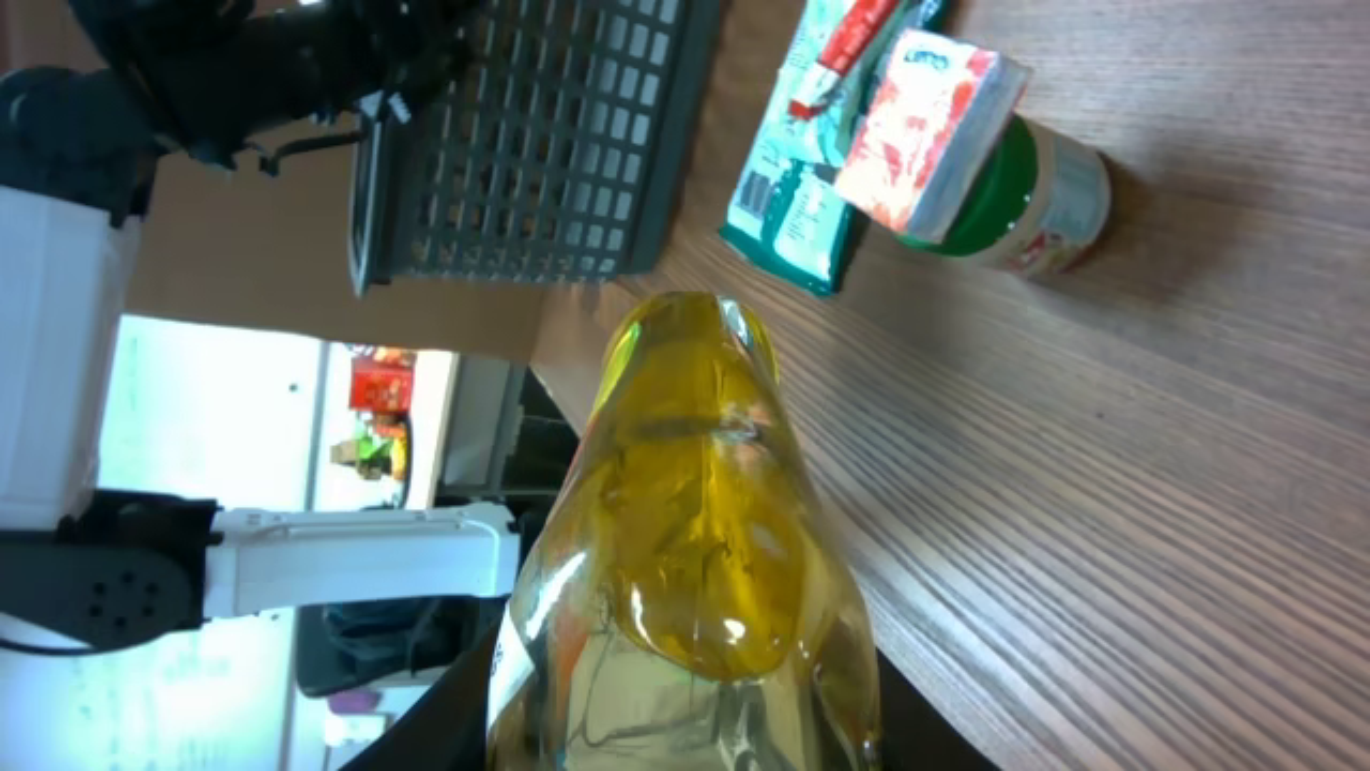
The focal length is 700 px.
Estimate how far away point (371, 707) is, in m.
2.710
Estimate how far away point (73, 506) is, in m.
0.380
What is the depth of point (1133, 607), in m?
0.295
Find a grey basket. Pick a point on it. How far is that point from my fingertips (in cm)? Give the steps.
Where the fingertips would meet: pixel (676, 638), depth ≈ 9.5 cm
Grey basket: pixel (510, 191), depth ≈ 61.5 cm
Forward = object depth - fingertip depth = 61.5 - 9.5 = 52.0 cm
Right of the fingertips ≈ -14.8 cm
Down from the fingertips ≈ -20.5 cm
Total distance = √(forward² + right² + down²) = √(52.0² + (-14.8)² + (-20.5)²) = 57.8 cm
